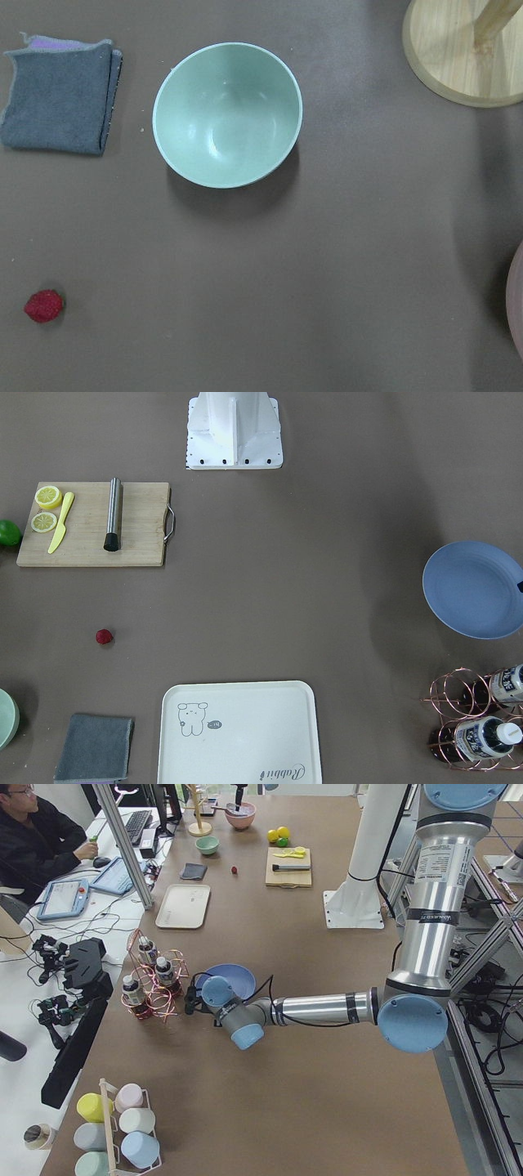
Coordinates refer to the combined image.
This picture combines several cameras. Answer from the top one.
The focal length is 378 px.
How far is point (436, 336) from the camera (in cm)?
32.9
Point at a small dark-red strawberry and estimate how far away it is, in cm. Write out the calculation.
Pixel: (43, 306)
Edges: (32, 294), (56, 316)
Size in the image = sqrt((56 - 32)^2 + (316 - 294)^2) = 33 px
Physical size ≈ 3.1 cm
Distance = focal length * physical size / size in the image = 378 * 3.1 / 33 = 35.5 cm
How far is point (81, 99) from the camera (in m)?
0.410
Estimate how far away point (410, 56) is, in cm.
36.9
